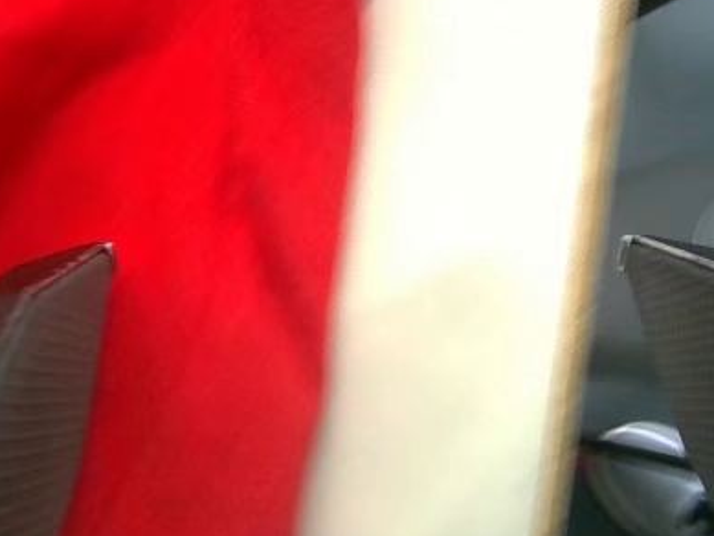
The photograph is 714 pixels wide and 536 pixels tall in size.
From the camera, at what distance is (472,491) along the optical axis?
4.64 inches

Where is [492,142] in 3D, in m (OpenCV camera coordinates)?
(0.023, -0.022, 0.126)

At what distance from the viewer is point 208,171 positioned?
0.104m

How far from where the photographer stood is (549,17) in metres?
0.131

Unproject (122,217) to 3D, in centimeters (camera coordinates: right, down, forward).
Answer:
(-3.3, -0.7, 9.9)

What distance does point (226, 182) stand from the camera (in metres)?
0.104

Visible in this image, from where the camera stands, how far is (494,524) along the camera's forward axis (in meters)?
0.118

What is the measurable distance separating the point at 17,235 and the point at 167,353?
26 millimetres

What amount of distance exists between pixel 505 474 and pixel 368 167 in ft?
0.176

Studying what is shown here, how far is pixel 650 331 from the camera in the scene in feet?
0.333

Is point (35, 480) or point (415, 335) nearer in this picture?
point (35, 480)

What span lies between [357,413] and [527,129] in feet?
0.185

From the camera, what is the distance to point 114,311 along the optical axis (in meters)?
0.093

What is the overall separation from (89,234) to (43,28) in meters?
0.029

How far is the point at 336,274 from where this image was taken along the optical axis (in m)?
0.114

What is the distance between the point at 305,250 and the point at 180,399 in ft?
0.099

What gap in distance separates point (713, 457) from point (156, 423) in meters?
0.067

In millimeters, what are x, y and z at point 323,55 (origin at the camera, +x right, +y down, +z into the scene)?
(-5, -35, 116)

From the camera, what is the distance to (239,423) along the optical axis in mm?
100
